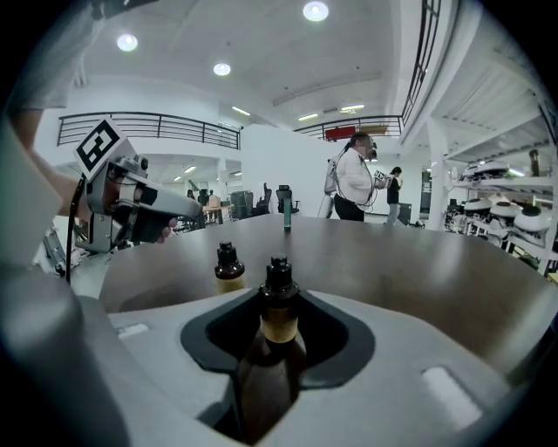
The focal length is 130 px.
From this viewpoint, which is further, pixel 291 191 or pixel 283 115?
pixel 283 115

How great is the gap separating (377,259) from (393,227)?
0.36 meters

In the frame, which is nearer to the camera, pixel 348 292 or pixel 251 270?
pixel 348 292

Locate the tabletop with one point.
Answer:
(418, 261)

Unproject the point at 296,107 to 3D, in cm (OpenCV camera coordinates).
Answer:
(82.5, -646.8, 572.2)

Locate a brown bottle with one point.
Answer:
(278, 326)

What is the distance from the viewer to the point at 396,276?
170 mm

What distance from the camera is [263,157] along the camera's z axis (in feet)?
13.22

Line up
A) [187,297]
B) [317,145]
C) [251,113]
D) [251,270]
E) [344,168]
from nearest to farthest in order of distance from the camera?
1. [187,297]
2. [251,270]
3. [344,168]
4. [317,145]
5. [251,113]

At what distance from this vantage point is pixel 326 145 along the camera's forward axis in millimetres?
3093

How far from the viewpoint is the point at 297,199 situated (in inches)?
150.40

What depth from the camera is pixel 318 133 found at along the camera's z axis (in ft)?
15.67

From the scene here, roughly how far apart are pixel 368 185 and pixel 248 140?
15.218ft

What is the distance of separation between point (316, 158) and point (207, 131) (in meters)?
3.96

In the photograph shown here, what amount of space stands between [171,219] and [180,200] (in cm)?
4.0

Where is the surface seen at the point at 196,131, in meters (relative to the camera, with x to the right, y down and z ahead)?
(-2.743, -3.113, 3.319)

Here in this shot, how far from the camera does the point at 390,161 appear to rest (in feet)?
12.71

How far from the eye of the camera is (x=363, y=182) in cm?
101.9

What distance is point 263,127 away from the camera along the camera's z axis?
3784 mm
